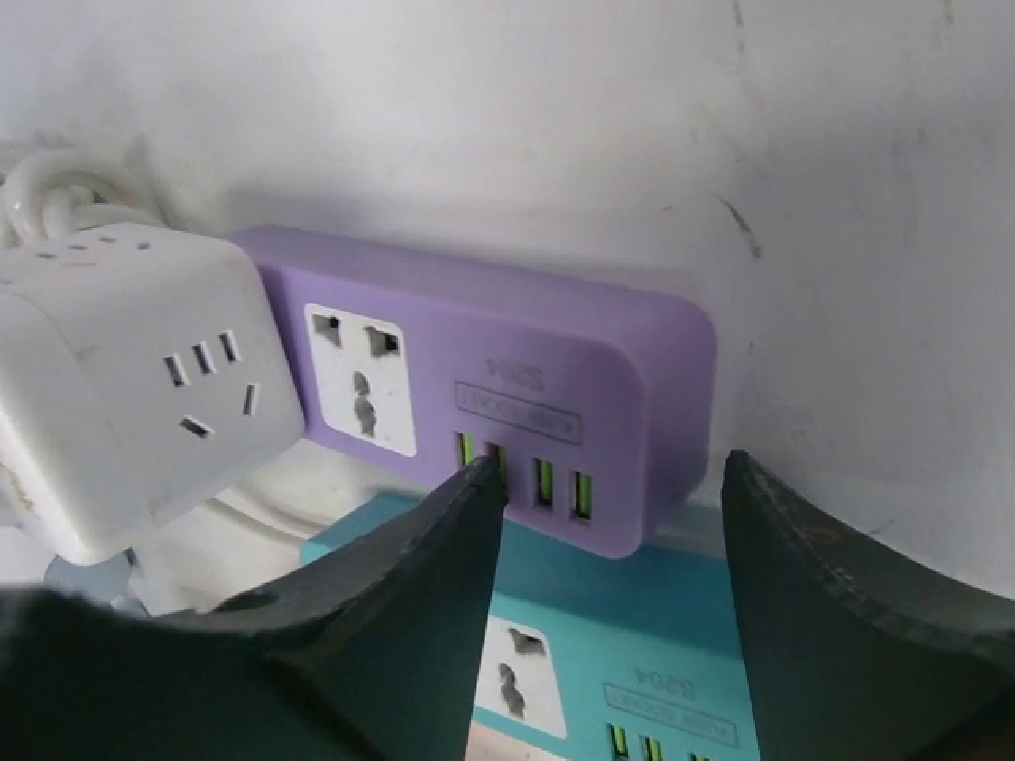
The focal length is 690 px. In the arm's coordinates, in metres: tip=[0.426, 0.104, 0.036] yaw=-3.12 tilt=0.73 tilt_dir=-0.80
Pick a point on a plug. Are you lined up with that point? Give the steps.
Plug: at (465, 360)
Spot straight below the gripper: (605, 461)
Offset right in the picture ≈ -0.024 m
Offset up in the picture ≈ 0.024 m
Picture right, in the arm's axes = (cos(yaw), sin(yaw)) = (cos(-3.12), sin(-3.12)) = (-1.000, -0.022)
Picture up, in the arm's axes = (-sin(yaw), cos(yaw)) = (0.022, -1.000)
Move = offset right × picture right + offset up × picture up = -0.024 × (-1.000, -0.022) + 0.024 × (0.022, -1.000) = (0.025, -0.023) m
New position = tip + move = (0.426, 0.104) + (0.025, -0.023) = (0.451, 0.081) m
Distance to move = √(0.025² + (-0.023)²) = 0.034 m
Lined up (within 0.02 m)? 0.034 ≥ 0.02, so no
